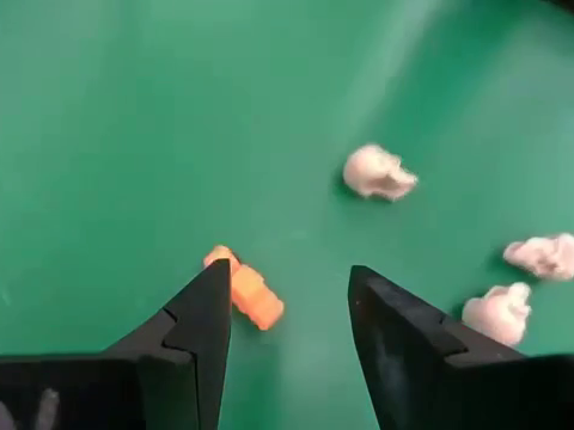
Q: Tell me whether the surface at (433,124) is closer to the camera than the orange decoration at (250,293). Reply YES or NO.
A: NO
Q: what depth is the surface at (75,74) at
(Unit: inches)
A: Looks like 6.9 inches.
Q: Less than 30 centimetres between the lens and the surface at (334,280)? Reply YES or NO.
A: YES
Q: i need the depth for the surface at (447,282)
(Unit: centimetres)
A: The camera is 18.2 centimetres from the surface at (447,282).
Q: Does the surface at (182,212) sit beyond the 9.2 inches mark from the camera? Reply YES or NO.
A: NO
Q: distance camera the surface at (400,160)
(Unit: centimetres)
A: The camera is 20.6 centimetres from the surface at (400,160).
